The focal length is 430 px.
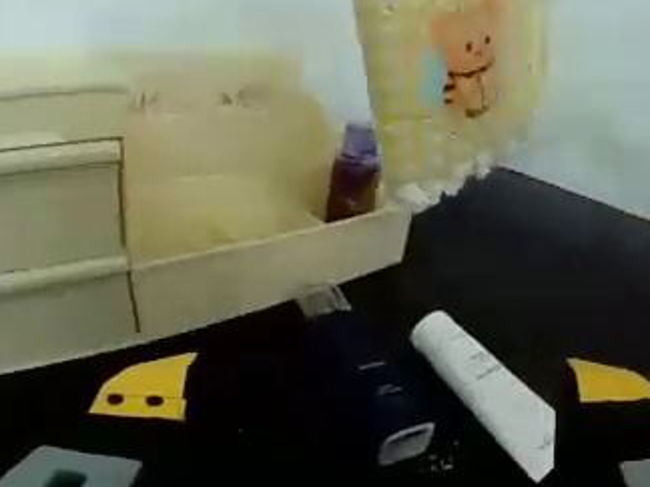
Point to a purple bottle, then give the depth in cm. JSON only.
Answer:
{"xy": [354, 173], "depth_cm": 31.3}

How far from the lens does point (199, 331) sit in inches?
9.81

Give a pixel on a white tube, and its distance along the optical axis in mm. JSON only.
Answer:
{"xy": [484, 395], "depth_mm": 199}

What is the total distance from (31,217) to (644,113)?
2.237 feet

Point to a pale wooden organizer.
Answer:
(7, 233)

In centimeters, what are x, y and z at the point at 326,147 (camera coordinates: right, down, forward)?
(0.0, -8.8, 38.2)

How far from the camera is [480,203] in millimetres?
499

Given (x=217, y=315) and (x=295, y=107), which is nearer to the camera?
(x=217, y=315)

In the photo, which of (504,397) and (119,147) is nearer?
(119,147)

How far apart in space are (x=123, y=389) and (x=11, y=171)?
117 millimetres

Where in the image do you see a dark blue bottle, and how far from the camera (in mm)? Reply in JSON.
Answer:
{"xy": [378, 417], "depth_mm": 175}

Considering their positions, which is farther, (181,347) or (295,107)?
(295,107)

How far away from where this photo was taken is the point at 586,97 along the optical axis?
0.522m

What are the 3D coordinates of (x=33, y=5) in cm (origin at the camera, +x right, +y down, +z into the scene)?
(-25.8, -18.3, 25.4)

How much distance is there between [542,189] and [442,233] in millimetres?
283

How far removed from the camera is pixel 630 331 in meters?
0.265

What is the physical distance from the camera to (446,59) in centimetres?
17.6

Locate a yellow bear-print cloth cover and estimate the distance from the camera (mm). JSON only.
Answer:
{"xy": [448, 33], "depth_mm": 167}

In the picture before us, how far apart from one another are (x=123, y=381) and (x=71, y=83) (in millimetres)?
125

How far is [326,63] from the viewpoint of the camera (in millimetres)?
468

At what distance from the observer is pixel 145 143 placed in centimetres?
29.4

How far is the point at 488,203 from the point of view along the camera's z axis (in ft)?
1.647
